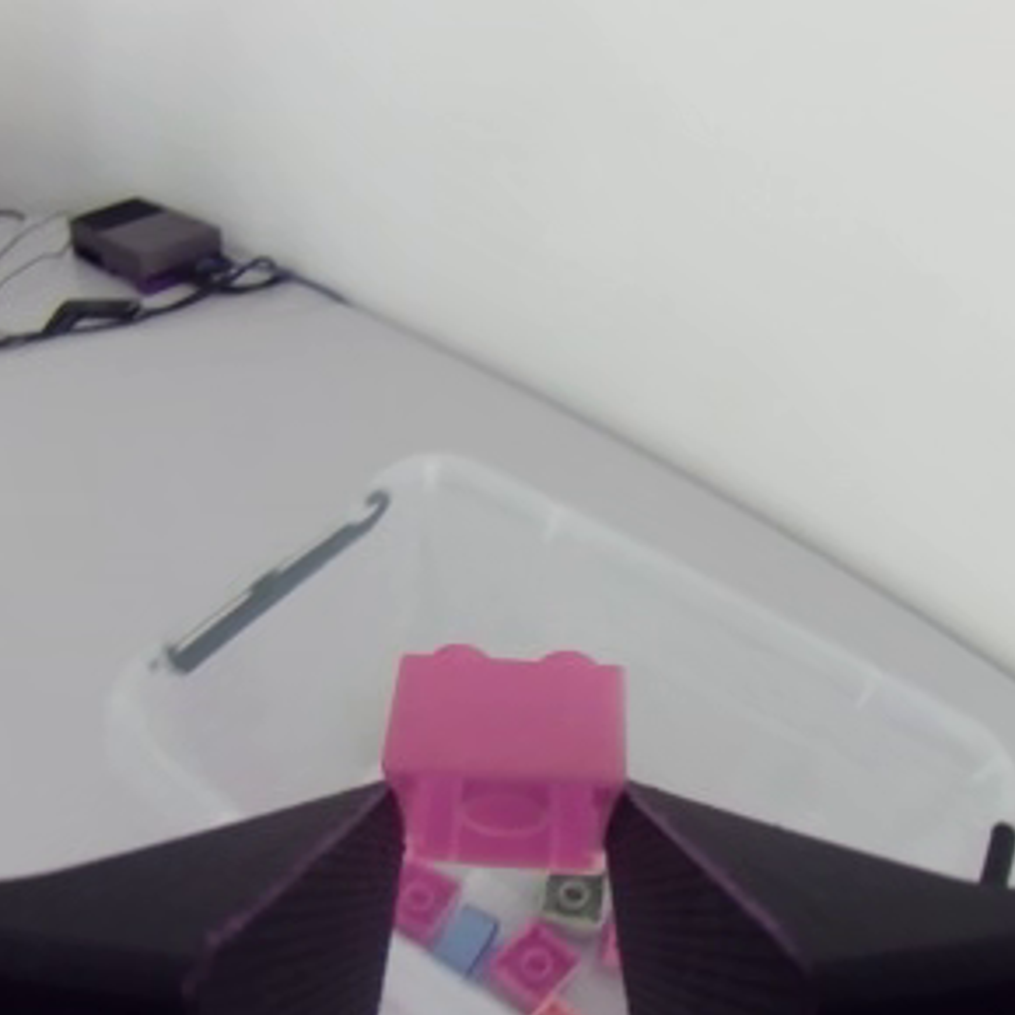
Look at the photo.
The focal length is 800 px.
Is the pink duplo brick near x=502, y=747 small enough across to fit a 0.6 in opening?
Nope.
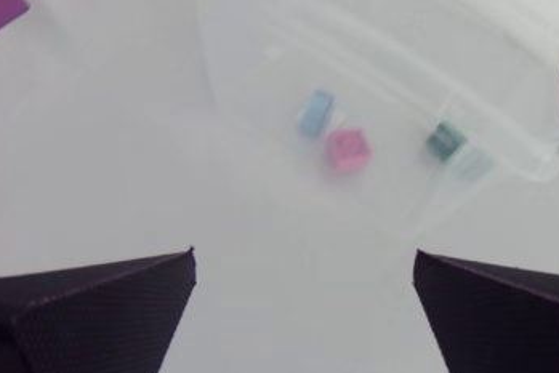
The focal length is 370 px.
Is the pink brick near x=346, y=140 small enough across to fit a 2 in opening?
Yep.
